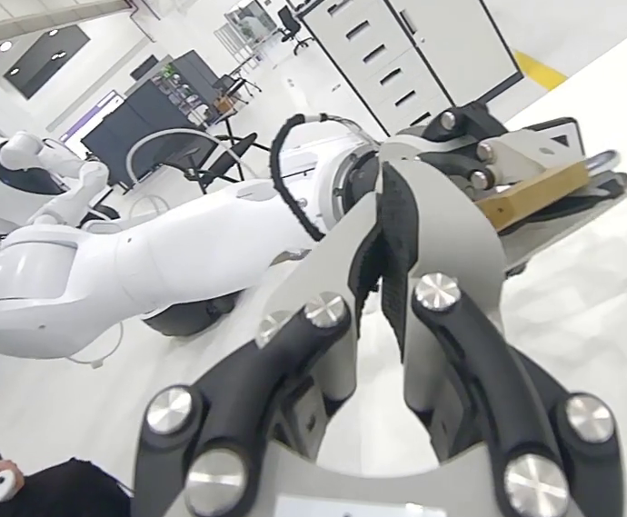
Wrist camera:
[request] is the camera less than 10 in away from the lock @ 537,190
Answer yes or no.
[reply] yes
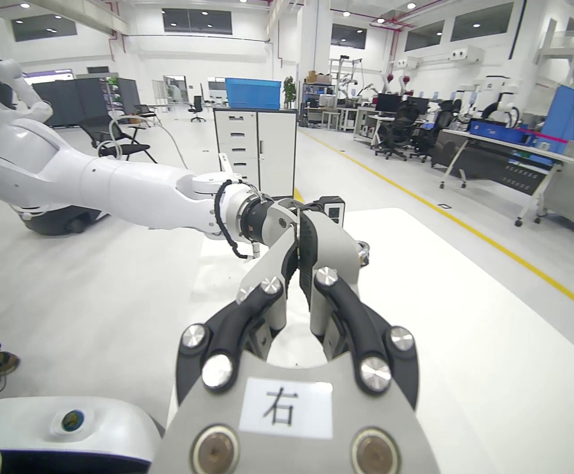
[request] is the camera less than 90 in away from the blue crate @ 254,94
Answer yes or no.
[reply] yes
